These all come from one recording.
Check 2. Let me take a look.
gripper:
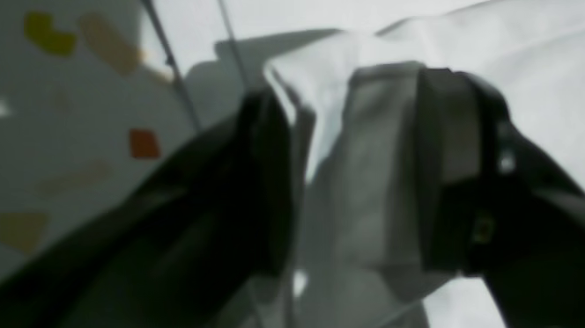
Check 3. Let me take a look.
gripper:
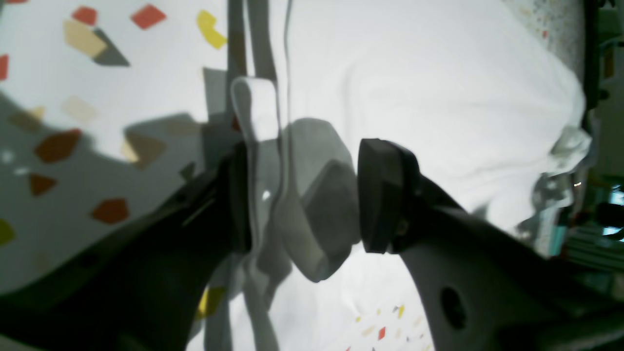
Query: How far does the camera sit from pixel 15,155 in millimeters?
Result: 68
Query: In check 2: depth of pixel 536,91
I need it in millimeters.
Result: 133
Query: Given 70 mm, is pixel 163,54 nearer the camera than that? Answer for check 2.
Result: no
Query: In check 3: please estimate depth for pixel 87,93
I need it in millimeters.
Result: 76
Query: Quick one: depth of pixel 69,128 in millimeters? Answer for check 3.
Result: 74
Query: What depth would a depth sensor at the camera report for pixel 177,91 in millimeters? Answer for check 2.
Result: 132
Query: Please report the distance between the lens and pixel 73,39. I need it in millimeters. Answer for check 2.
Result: 129
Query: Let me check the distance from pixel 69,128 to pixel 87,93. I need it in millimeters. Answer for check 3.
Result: 11
